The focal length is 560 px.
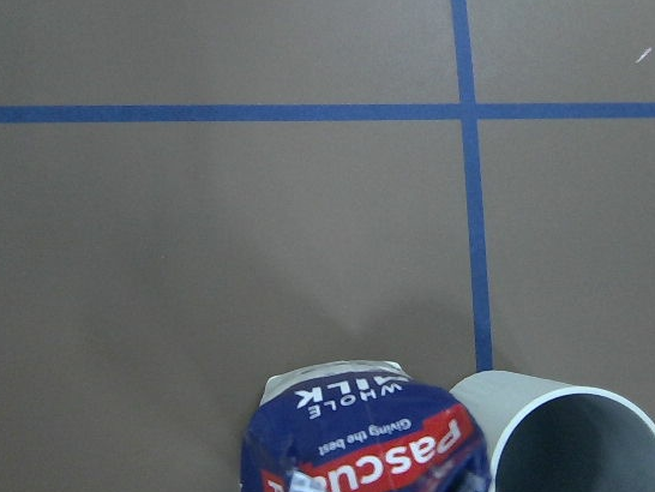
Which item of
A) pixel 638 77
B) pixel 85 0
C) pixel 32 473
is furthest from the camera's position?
pixel 638 77

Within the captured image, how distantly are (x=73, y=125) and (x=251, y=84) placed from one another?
0.104 meters

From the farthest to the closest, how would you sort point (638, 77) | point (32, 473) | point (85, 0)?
point (638, 77) → point (85, 0) → point (32, 473)

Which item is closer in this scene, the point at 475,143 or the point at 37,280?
the point at 37,280

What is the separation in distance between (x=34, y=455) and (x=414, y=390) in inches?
8.63

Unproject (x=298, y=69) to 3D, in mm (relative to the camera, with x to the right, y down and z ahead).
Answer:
(-18, -106, 335)

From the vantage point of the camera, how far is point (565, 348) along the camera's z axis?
0.332 metres

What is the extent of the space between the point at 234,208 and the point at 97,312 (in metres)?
0.095

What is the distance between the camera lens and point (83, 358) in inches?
12.17

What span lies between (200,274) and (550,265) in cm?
20.7

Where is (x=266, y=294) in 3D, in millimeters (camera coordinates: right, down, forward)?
(-35, 28, 321)

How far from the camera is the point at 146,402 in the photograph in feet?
1.015

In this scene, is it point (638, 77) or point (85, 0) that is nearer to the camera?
point (85, 0)

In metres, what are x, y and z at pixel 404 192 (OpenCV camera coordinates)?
(0.046, -0.032, 0.333)

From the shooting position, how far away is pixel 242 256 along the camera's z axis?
0.322m

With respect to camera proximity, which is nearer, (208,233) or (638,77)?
(208,233)

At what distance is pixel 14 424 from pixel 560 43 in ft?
1.283

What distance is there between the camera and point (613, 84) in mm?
351

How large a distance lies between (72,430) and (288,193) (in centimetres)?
17.6

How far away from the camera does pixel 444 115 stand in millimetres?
340

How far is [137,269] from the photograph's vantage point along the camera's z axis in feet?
1.038

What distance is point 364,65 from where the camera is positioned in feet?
1.112

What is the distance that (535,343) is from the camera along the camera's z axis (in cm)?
33.1
